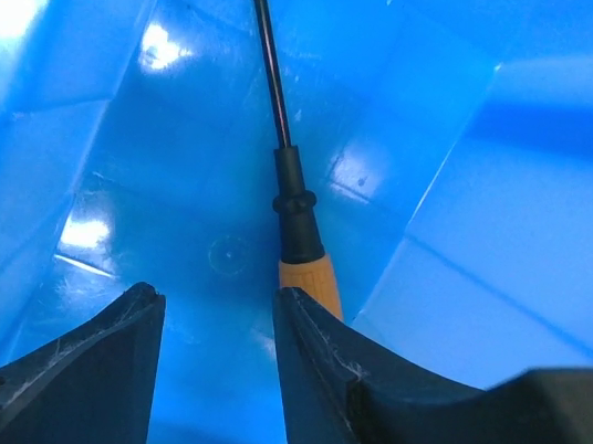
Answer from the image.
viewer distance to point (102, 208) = 17.0 cm
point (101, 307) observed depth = 18.1 cm
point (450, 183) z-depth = 19.4 cm
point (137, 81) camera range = 16.1 cm
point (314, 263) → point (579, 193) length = 8.2 cm
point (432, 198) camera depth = 20.0 cm
